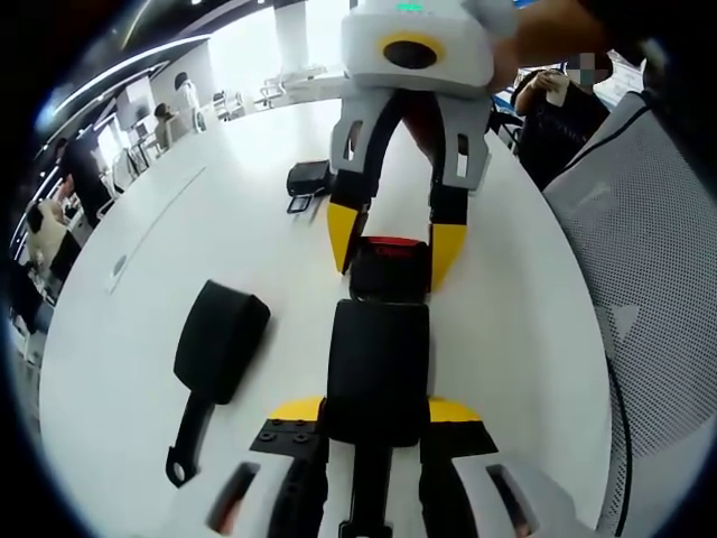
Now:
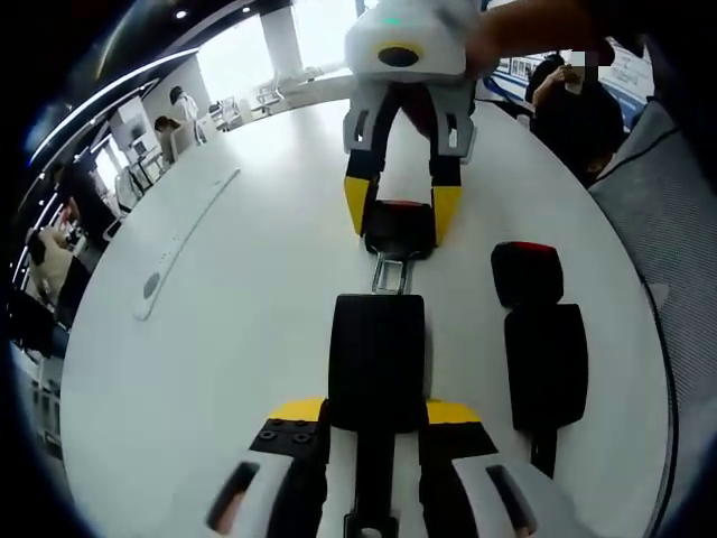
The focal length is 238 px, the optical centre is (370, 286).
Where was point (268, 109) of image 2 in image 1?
[269, 102]
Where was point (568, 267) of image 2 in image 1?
[478, 266]
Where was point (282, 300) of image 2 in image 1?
[194, 278]
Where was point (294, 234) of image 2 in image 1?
[219, 224]
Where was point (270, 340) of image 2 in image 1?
[178, 307]
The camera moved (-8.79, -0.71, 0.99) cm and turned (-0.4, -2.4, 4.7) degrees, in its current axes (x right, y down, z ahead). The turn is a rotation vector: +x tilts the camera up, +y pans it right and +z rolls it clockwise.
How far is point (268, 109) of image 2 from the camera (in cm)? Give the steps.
Same point in image 1: (269, 102)
Lens distortion: too large to triangulate
Depth by eye ≈ 258.9 cm
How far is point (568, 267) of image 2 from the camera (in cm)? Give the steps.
Same point in image 1: (478, 266)
Lens distortion: too large to triangulate
Depth by eye ≈ 15.7 cm
